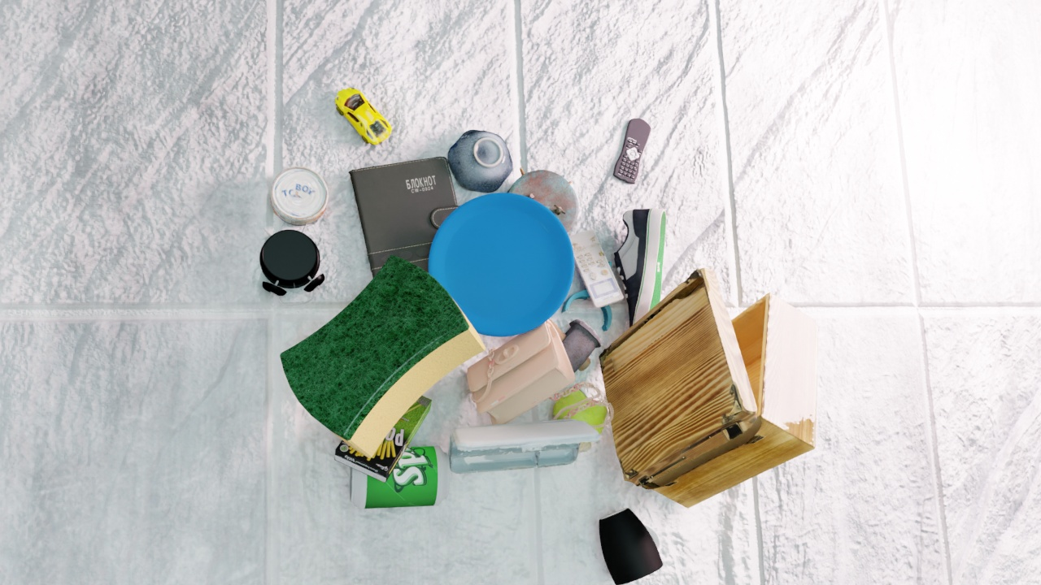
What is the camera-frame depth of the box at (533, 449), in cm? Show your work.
Edges: (449, 450), (600, 438)
Real size parallel to the image plane ≈ 22.2 cm
Size in pixels = √((600 − 449)² + (450 − 438)²) = 151 px
Focal length ≈ 750 px
Depth = focal length × real size / size in pixels = 750 × 22.2 / 151 = 110.3 cm
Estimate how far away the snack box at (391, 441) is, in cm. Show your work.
Edges: (423, 396), (370, 476)
Real size parallel to the image plane ≈ 14.0 cm
Size in pixels = √((423 − 370)² + (476 − 396)²) = 96 px
Depth = focal length × real size / size in pixels = 750 × 14.0 / 96 = 109.4 cm
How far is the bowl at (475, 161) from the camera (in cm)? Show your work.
Edges: (447, 161), (512, 161)
Real size parallel to the image plane ≈ 10.7 cm
Size in pixels = 512 − 447 = 65 px
Depth = focal length × real size / size in pixels = 750 × 10.7 / 65 = 123.5 cm
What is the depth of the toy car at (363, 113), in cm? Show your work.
Edges: (340, 90), (384, 140)
Real size parallel to the image plane ≈ 10.7 cm
Size in pixels = √((384 − 340)² + (140 − 90)²) = 67 px
Depth = focal length × real size / size in pixels = 750 × 10.7 / 67 = 119.8 cm
